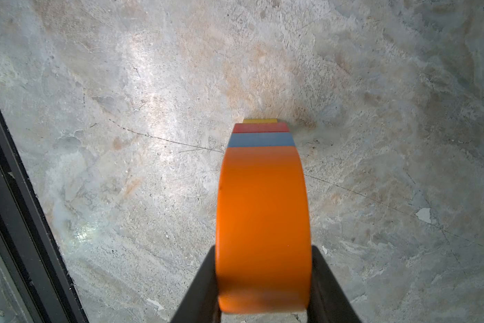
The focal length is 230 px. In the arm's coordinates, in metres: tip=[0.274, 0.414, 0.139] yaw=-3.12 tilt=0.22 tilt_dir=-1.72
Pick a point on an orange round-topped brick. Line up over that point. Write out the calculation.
Orange round-topped brick: pixel (263, 218)
Going straight down, the gripper lands at: (260, 260)
Offset right in the picture ≈ 0.001 m
Offset up in the picture ≈ 0.025 m
Picture right, in the arm's axes = (cos(yaw), sin(yaw)) = (cos(-3.12), sin(-3.12)) = (-1.000, -0.022)
Picture up, in the arm's axes = (-sin(yaw), cos(yaw)) = (0.022, -1.000)
Move = offset right × picture right + offset up × picture up = 0.001 × (-1.000, -0.022) + 0.025 × (0.022, -1.000) = (0.000, -0.025) m
New position = tip + move = (0.274, 0.414) + (0.000, -0.025) = (0.274, 0.389) m
Length of the move = √(0.000² + (-0.025)²) = 0.025 m
Lined up before moving (within 0.02 m)? 0.025 ≥ 0.02, so no
